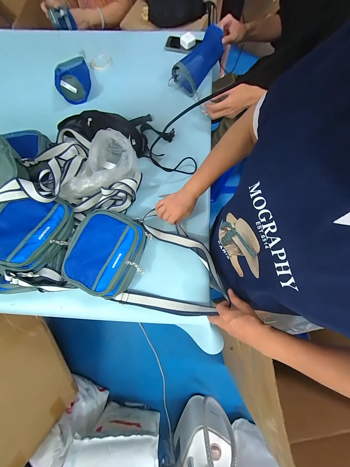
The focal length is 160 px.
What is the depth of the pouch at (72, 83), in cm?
64.4
